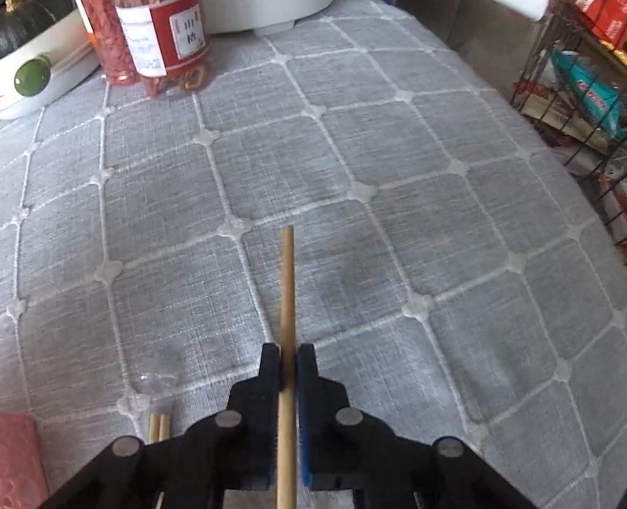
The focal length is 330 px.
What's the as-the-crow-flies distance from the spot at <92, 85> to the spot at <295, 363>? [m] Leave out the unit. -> 0.291
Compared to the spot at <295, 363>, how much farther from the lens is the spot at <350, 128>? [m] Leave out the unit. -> 0.082
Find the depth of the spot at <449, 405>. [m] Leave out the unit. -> 0.132
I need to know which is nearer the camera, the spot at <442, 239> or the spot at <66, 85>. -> spot at <442, 239>
